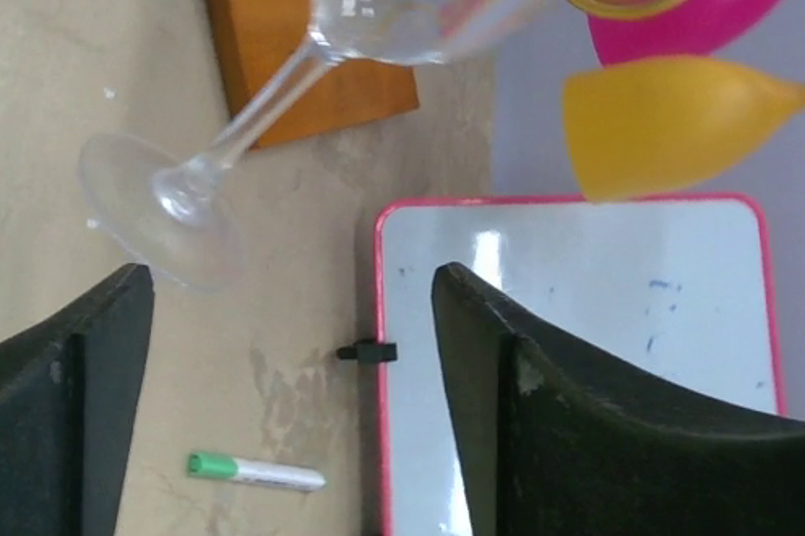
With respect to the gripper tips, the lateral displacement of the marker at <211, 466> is 1.9 inches left.
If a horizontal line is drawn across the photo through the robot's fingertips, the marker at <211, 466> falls below it.
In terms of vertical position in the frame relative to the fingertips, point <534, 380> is further down.
